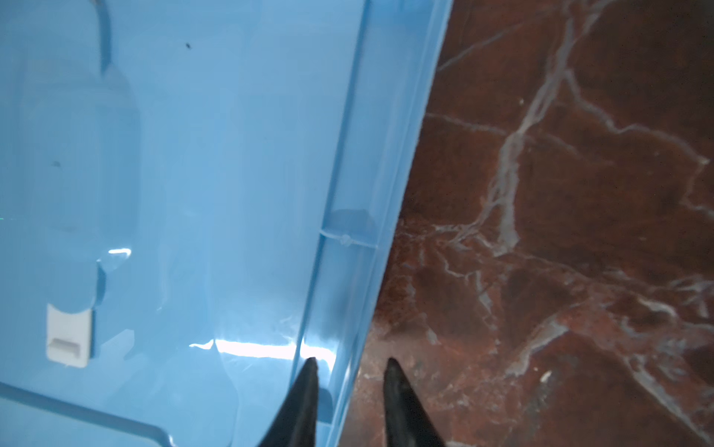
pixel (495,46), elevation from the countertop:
0.0 cm
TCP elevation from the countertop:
1.6 cm
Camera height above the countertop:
9.8 cm
